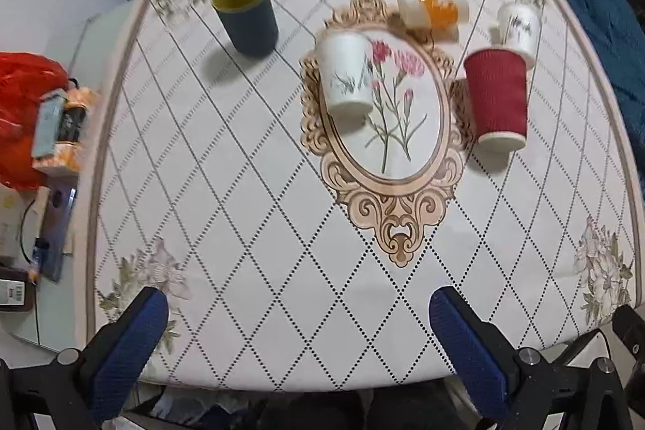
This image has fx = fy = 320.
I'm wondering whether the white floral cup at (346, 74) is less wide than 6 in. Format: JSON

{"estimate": true}

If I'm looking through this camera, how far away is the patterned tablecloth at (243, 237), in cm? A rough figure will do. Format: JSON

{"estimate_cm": 36}

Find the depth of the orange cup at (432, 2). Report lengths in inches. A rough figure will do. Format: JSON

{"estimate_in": 13}

